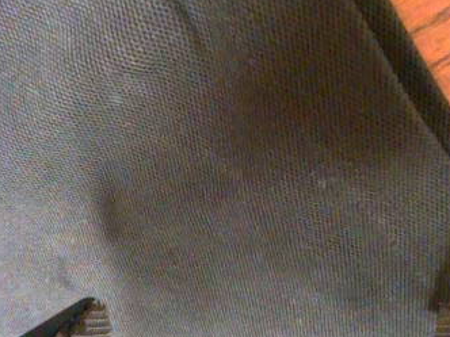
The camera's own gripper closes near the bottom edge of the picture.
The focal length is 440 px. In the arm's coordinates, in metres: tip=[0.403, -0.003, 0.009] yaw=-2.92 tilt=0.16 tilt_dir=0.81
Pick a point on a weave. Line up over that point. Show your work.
Weave: at (247, 123)
Where the gripper would land: (279, 270)
Offset right in the picture ≈ -0.007 m
Offset up in the picture ≈ 0.040 m
Picture right, in the arm's axes = (cos(yaw), sin(yaw)) = (cos(-2.92), sin(-2.92)) = (-0.976, -0.220)
Picture up, in the arm's axes = (-sin(yaw), cos(yaw)) = (0.220, -0.976)
Move = offset right × picture right + offset up × picture up = -0.007 × (-0.976, -0.220) + 0.040 × (0.220, -0.976) = (0.016, -0.037) m
New position = tip + move = (0.403, -0.003) + (0.016, -0.037) = (0.419, -0.040) m
Length of the move = √(0.016² + (-0.037)²) = 0.040 m
Lined up already (within 0.02 m)? 0.040 ≥ 0.02, so no
